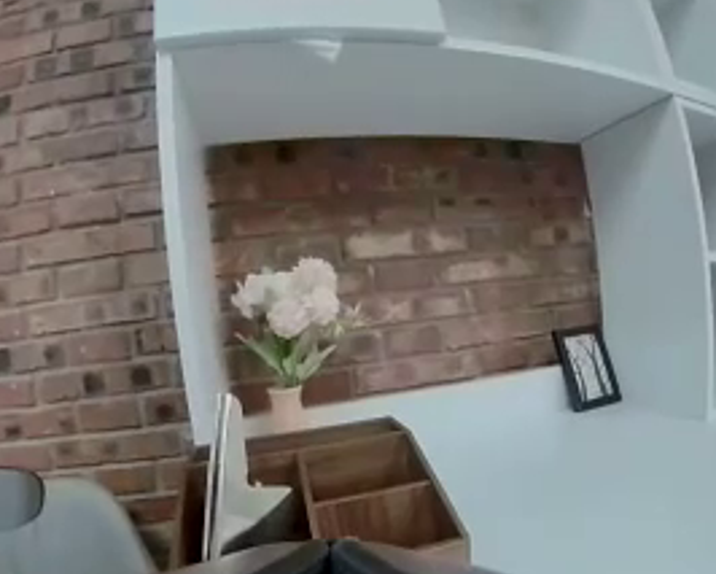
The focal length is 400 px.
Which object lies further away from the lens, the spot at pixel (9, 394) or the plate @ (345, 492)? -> Not in the image
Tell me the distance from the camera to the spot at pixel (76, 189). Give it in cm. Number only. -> 61
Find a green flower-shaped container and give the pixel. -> Not found
